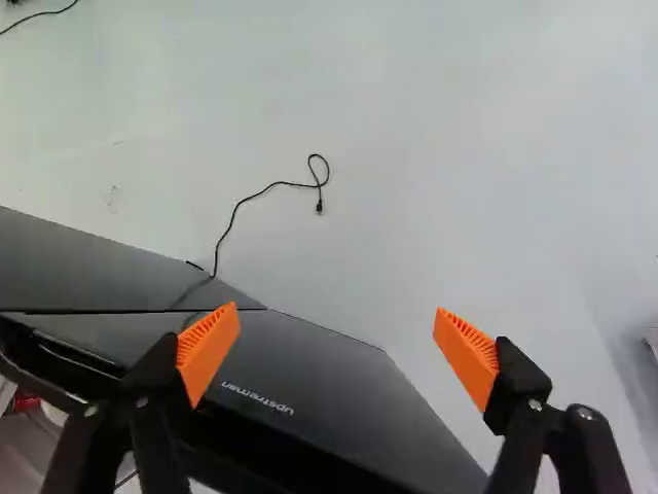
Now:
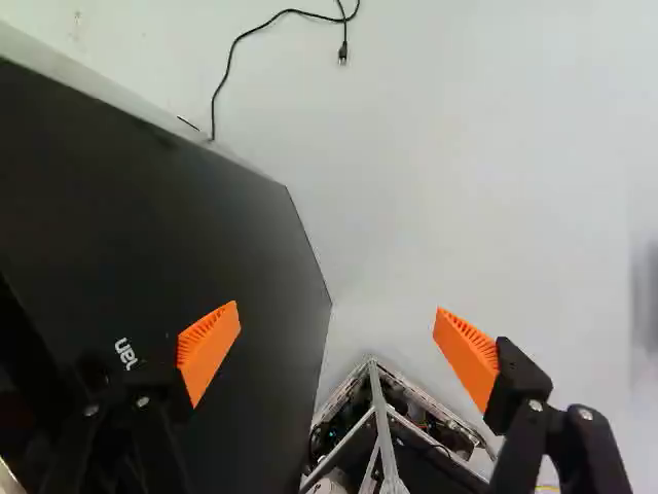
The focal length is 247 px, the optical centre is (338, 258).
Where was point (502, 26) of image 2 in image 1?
[435, 179]
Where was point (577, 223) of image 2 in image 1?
[545, 322]
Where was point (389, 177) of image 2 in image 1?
[366, 296]
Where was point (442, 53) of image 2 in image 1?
[394, 201]
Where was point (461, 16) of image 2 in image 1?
[403, 176]
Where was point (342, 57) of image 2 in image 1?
[320, 209]
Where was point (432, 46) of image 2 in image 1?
[386, 197]
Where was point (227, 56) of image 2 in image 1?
[231, 215]
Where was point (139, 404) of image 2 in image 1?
on the gripper
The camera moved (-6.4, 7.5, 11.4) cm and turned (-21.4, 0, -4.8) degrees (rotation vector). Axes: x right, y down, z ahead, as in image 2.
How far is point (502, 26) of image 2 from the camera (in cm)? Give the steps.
Match in image 1: (435, 179)
Lens distortion: too large to triangulate
Depth ~ 77.5 cm
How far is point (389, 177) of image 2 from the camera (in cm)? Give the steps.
Match in image 1: (366, 296)
Lens distortion: small
Without the rotation = (366, 296) rotated by (21.4, 0, 4.8) degrees = (367, 205)
Parallax in y = 205 - 177 = 28 px
Pixels from centre = 205 - 258 = -53 px
Depth = (focal length * move down - pixels from centre * move ahead) / parallax = (247 * 7.5 - (-53) * 11.4) / 28 = (1852.5 - (-604.2)) / 28 = 2456.7 / 28 = 87.7 cm
